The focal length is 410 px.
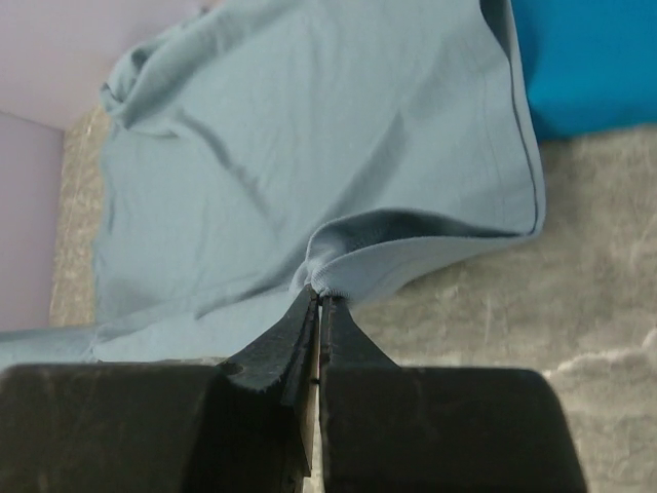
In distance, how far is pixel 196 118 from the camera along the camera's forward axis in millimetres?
493

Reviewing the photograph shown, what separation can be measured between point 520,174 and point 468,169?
3.5 centimetres

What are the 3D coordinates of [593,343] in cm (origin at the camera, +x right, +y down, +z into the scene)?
(13.7, 5.3, 21.3)

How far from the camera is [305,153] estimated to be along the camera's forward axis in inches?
14.42

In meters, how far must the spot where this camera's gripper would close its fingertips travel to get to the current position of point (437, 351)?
0.148

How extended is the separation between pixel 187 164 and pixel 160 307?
0.176m

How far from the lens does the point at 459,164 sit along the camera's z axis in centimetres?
26.2

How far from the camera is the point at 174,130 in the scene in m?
0.523

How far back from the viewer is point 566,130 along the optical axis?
219 millimetres

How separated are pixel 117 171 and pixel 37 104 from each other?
277mm

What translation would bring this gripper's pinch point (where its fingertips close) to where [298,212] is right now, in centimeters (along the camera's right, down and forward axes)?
(-3.0, -4.8, 21.4)

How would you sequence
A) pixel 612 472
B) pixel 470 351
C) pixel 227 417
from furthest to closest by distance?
pixel 470 351, pixel 612 472, pixel 227 417

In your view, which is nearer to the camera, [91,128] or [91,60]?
[91,60]

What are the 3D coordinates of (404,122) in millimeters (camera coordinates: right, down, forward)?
(51, -92, 303)

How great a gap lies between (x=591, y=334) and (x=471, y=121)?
0.471 feet

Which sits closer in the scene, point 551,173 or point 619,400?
point 619,400

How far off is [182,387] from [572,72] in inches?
9.25

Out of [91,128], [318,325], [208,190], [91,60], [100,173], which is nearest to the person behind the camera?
[318,325]

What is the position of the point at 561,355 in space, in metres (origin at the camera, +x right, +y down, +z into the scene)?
(0.124, 0.062, 0.222)

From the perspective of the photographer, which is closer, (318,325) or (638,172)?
(318,325)

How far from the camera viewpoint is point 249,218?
406 millimetres

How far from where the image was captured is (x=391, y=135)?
0.309 meters

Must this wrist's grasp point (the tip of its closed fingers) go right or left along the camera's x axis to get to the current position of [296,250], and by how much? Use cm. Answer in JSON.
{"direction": "left", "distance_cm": 3.1}

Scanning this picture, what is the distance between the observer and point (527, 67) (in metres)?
0.215

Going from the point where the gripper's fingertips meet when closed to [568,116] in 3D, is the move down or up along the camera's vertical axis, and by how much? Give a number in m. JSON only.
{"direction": "up", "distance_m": 0.085}

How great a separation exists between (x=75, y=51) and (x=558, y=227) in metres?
0.673

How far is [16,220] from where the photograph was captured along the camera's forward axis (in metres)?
0.780
